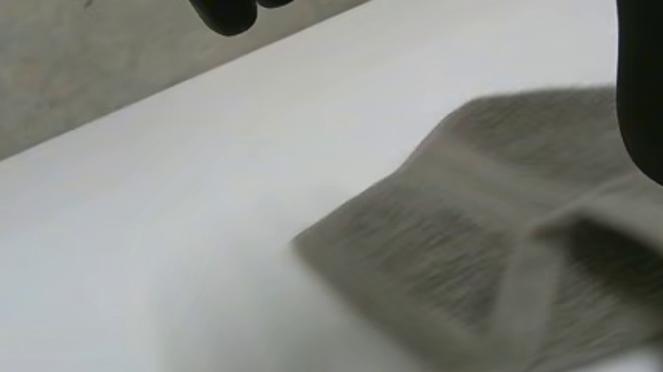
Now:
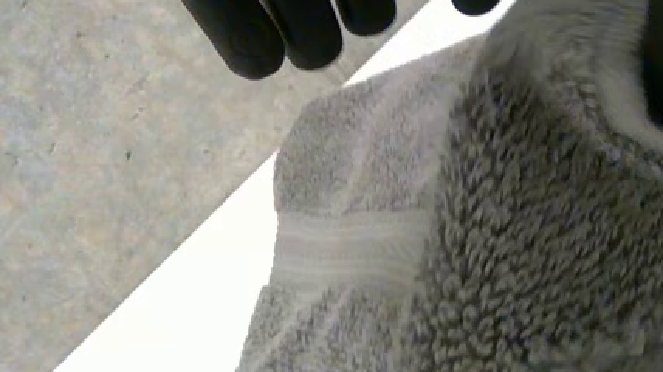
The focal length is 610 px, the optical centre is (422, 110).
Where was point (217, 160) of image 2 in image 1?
[177, 43]
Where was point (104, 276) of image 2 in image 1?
[15, 117]
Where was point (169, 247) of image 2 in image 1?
[95, 111]
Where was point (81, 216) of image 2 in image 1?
[14, 47]
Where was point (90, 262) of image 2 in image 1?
[5, 98]
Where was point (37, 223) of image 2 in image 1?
out of view
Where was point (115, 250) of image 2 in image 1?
[37, 95]
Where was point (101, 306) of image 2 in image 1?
[1, 146]
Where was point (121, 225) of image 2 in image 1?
[53, 72]
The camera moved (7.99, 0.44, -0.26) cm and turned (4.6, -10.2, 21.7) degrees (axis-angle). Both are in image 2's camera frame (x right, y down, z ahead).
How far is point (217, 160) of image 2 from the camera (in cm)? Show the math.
Match in image 1: (177, 43)
Lens distortion: small
Corrected for the turn = (177, 43) rotated by (-4.6, 10.2, -21.7) degrees = (296, 164)
Disparity in x = 296 - 217 = 79 px
Pixels from centre = 296 - 422 = -126 px
Depth = (focal length * move right - pixels from centre * move ahead) / disparity = (610 * 7.99 - (-126) * (-0.26)) / 79 = (4873.9 - 32.76) / 79 = 4841.14 / 79 = 61.3 cm
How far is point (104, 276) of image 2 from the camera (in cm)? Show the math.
Match in image 1: (15, 117)
Lens distortion: small
Corrected for the turn = (15, 117) rotated by (-4.6, 10.2, -21.7) degrees = (187, 282)
Disparity in x = 187 - 104 = 83 px
Pixels from centre = 187 - 422 = -235 px
Depth = (focal length * move right - pixels from centre * move ahead) / disparity = (610 * 7.99 - (-235) * (-0.26)) / 83 = (4873.9 - 61.1) / 83 = 4812.8 / 83 = 58.0 cm
